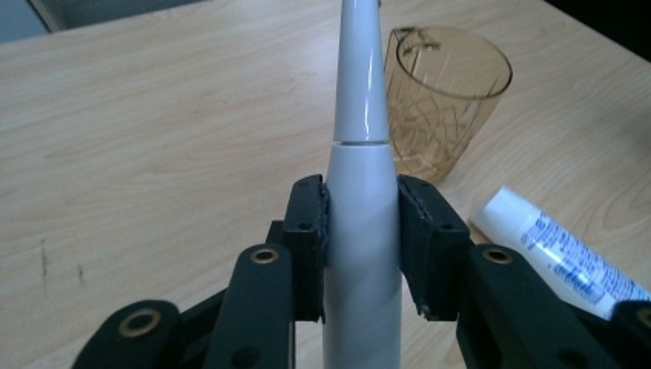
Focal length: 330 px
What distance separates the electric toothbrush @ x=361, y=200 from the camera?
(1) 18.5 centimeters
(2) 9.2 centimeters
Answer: 2
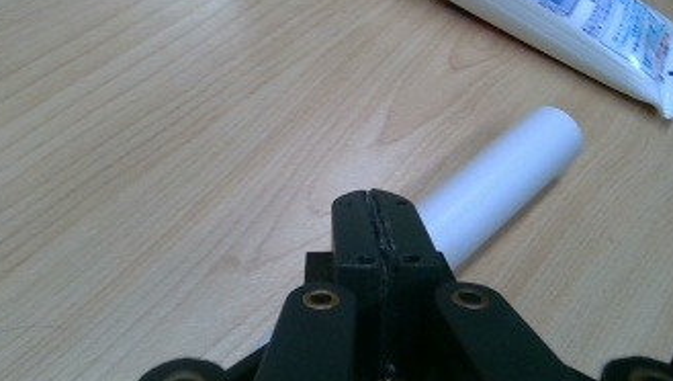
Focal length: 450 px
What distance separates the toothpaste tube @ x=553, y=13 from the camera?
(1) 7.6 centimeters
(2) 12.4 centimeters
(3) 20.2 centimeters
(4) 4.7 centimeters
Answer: 3
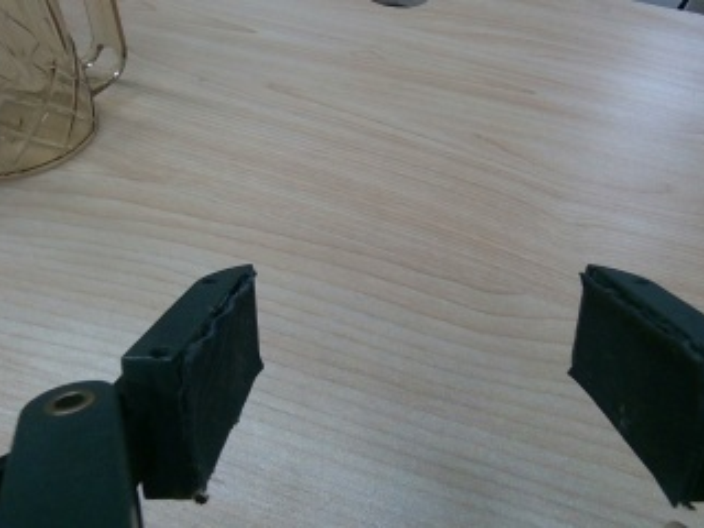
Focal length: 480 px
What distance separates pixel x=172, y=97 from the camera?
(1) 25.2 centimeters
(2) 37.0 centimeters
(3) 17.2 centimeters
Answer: 1
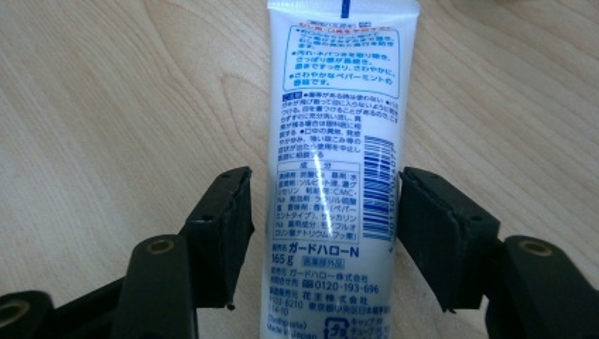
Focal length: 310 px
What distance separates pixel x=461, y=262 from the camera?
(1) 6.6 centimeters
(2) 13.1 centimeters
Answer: 1
